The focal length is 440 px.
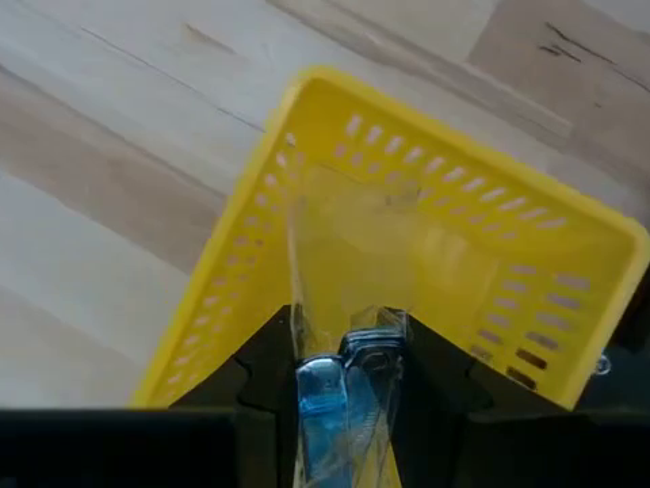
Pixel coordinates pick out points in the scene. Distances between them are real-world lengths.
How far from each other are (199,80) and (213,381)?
14.4cm

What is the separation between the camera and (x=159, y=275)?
177 millimetres

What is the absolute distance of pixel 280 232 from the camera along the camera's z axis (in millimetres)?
166

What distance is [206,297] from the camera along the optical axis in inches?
4.95

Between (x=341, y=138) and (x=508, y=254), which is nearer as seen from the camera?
(x=341, y=138)

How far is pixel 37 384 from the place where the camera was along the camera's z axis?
0.574 feet

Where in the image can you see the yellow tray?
(271, 231)

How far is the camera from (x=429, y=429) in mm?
71

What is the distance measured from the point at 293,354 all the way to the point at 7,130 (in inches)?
6.65

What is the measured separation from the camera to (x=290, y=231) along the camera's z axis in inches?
6.63

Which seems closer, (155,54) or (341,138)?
(341,138)

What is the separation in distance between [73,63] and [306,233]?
11.8 centimetres

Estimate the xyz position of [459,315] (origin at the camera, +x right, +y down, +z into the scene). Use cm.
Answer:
(5.3, 2.8, 17.7)

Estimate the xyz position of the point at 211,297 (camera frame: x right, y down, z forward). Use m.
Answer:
(-0.034, 0.016, 0.131)

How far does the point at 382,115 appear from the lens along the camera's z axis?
0.125m

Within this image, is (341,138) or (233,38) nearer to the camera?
(341,138)

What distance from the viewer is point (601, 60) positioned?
0.185m

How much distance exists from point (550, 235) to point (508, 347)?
43 mm
